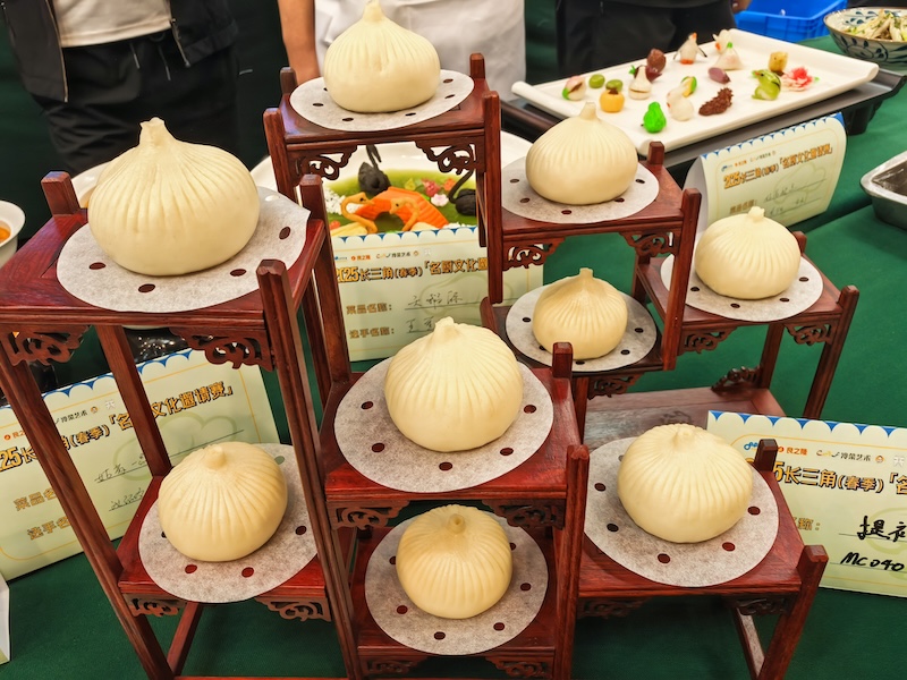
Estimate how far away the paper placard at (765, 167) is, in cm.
88.2
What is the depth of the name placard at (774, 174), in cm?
88.2
